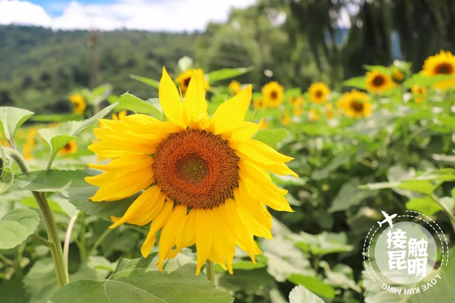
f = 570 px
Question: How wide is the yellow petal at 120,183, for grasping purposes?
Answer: To grasp the yellow petal at 120,183, the gripper must open about 0.025 meters.

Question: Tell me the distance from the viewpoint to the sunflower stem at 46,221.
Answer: The sunflower stem at 46,221 sits 0.616 meters from the camera.

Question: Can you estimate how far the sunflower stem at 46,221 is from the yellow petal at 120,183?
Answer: As the crow flies, the yellow petal at 120,183 to the sunflower stem at 46,221 is 0.103 meters.

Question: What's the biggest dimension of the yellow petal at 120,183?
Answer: The longest visible dimension of the yellow petal at 120,183 is 0.067 meters.

